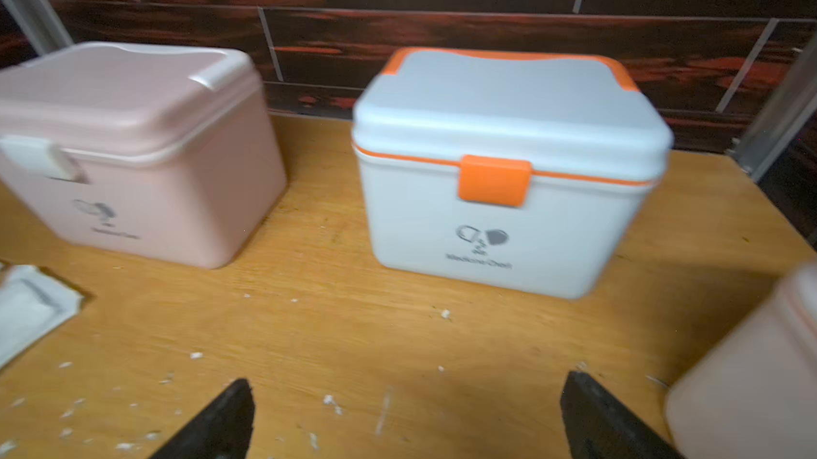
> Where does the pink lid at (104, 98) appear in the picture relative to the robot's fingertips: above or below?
above
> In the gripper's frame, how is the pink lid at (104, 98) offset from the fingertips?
left by 23.8 cm / up by 4.8 cm / forward by 19.8 cm
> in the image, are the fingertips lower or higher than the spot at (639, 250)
lower
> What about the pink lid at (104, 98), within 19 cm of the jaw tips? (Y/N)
N
